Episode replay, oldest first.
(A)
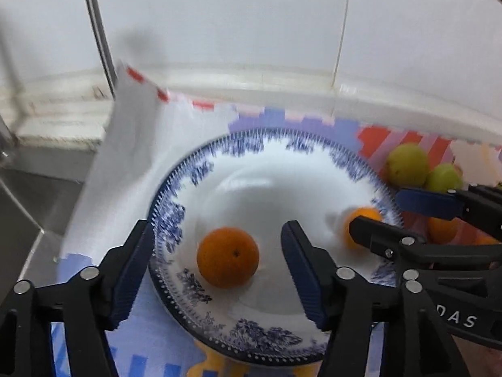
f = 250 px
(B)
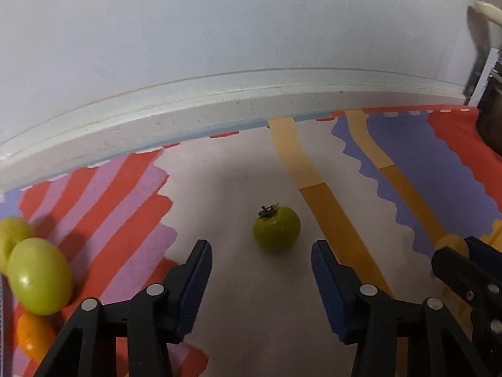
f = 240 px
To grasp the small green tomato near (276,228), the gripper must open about 0.028 m.
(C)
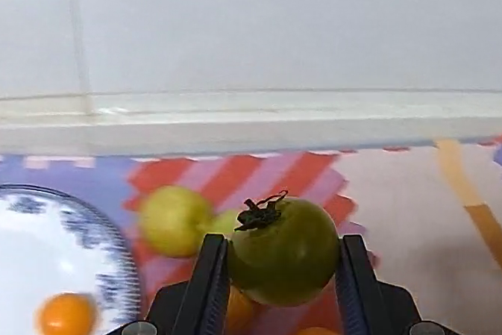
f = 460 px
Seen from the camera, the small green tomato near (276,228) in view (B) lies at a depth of 0.134 m.
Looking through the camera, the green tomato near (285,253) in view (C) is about 0.105 m away.
